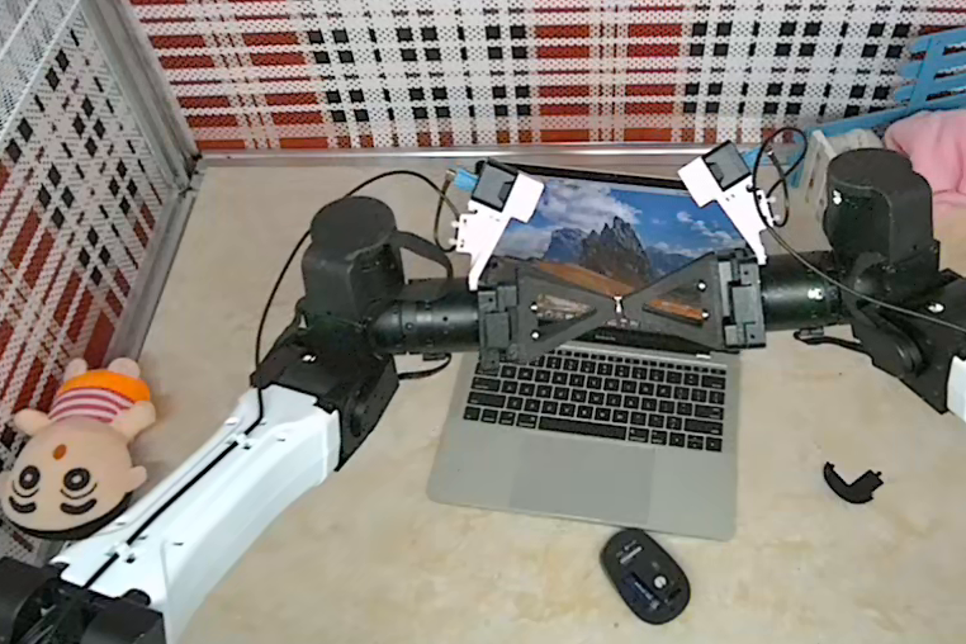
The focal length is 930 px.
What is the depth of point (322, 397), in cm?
59.5
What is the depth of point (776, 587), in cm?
87.4
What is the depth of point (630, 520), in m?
0.906
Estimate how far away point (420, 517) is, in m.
0.923
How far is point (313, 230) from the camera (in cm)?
61.8
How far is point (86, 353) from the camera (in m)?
1.055
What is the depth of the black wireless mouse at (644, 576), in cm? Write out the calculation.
Edges: (606, 538), (681, 613)
Physical size ≈ 9.6 cm
Size in the image = √((681 - 606)² + (613 - 538)²) = 106 px
Distance from the camera = focal length · physical size / size in the image = 930 · 9.6 / 106 = 84.2 cm
